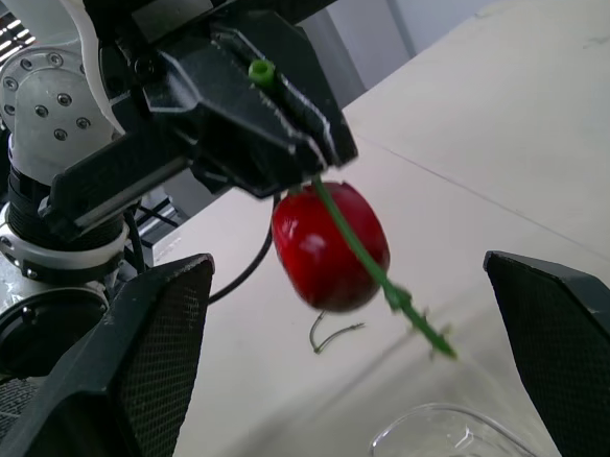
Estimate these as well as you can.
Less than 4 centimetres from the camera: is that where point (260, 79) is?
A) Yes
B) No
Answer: B) No
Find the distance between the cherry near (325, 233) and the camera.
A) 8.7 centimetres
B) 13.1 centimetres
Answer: A) 8.7 centimetres
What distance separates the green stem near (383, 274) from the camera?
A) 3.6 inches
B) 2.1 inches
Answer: A) 3.6 inches
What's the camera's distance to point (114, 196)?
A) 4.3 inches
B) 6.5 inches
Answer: A) 4.3 inches
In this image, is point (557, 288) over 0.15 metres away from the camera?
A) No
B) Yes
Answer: A) No
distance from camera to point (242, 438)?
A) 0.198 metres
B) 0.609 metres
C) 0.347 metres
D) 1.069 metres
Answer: C) 0.347 metres
